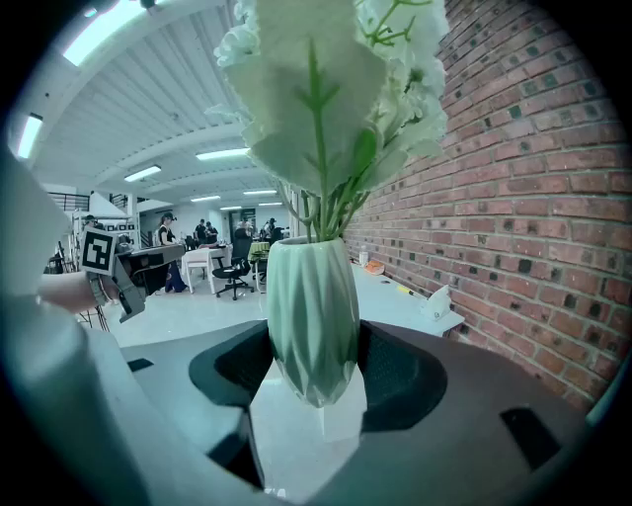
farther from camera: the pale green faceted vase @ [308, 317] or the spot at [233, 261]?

The farther one is the spot at [233, 261].

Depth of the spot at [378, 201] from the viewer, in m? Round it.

It's about 1.01 metres away.

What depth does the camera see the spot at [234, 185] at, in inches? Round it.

167 inches, roughly.

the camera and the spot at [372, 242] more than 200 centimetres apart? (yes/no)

No

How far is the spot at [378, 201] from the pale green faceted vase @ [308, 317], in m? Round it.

My estimate is 1.12 metres.

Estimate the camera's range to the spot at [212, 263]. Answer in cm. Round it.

Maybe 238 centimetres.

